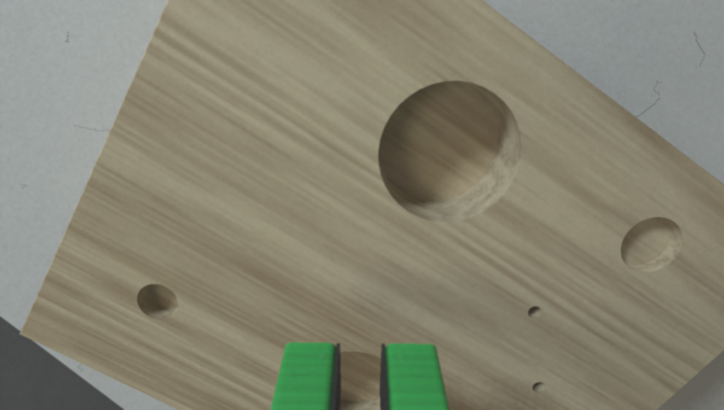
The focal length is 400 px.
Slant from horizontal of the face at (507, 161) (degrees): 90°
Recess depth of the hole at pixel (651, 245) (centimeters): 0.5 cm
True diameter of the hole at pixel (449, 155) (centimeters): 4.2 cm
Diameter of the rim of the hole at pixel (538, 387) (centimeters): 0.5 cm
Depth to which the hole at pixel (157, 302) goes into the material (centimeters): 0.7 cm
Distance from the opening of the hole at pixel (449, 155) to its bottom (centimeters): 2.2 cm
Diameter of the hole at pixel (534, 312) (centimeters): 0.5 cm
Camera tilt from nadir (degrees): 18°
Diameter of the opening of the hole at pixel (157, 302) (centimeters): 1.4 cm
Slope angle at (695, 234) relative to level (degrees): 0°
